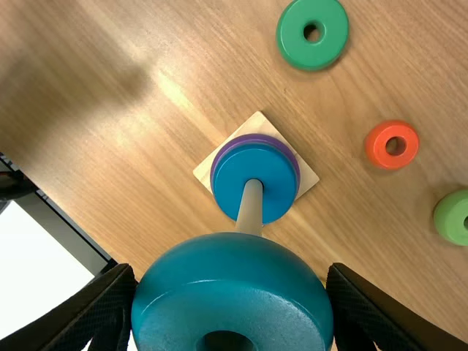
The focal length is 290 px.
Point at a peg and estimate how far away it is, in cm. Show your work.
Pixel: (251, 208)
Edge pixels: (239, 204), (262, 208)
Span in pixels = sqrt((262 - 239)^2 + (208 - 204)^2) = 23 px
Physical span ≈ 1.4 cm
Distance from the camera = focal length * physical span / span in pixels = 290 * 1.4 / 23 = 17.7 cm
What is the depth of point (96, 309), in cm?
6.9
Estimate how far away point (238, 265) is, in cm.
7.6
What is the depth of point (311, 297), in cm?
7.8
